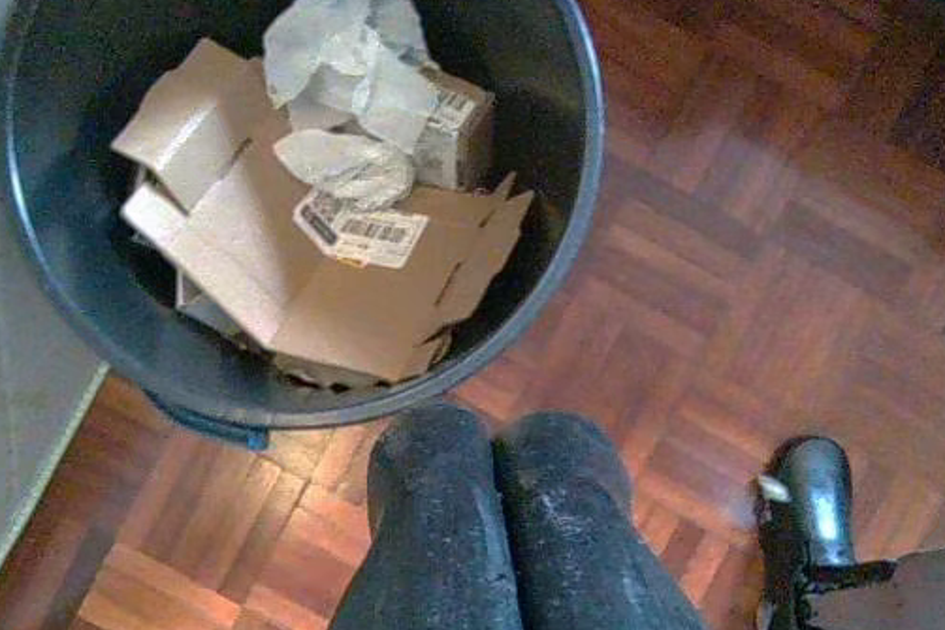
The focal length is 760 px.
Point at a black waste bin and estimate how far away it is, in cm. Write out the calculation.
Location: (569, 166)
Edges: (8, 201), (595, 201)
Span in the image = 595 - 8 = 587 px
True span: about 29.2 cm
Distance from the camera = focal length * true span / span in the image = 760 * 29.2 / 587 = 37.8 cm
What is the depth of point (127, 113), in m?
0.465
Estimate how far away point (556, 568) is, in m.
0.066
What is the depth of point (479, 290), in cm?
45.4
